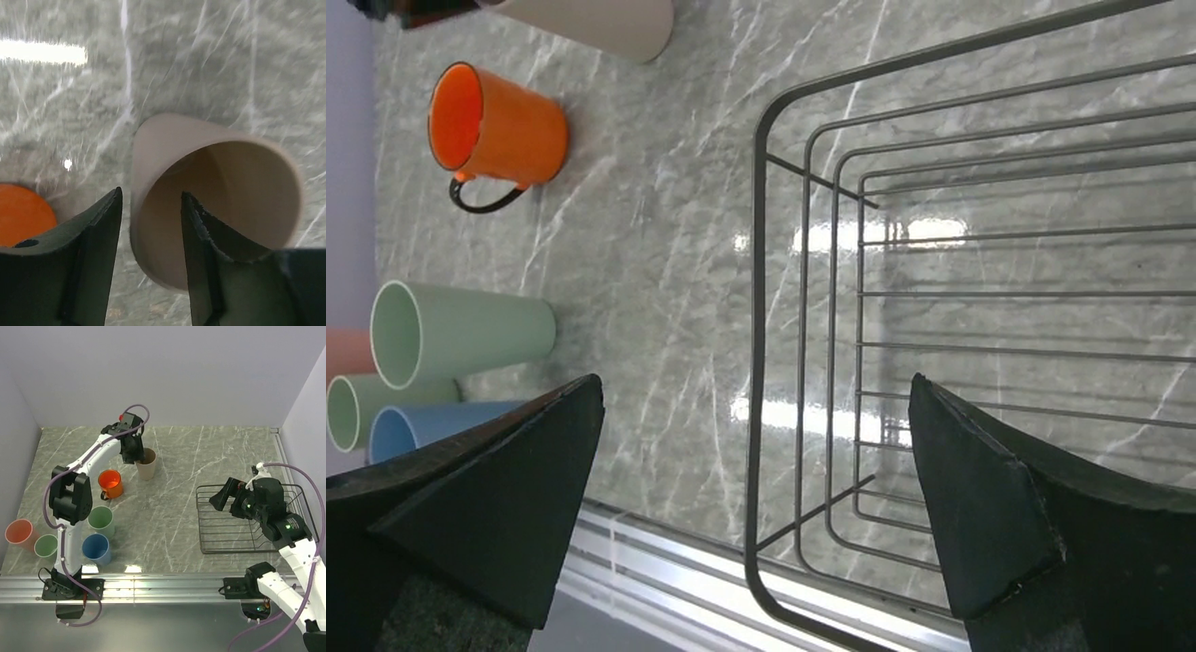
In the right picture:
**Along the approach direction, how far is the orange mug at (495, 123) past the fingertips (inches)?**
12.6 inches forward.

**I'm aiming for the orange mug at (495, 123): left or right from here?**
Should be left.

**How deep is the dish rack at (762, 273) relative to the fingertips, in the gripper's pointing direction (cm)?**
That'd be 10.2 centimeters.

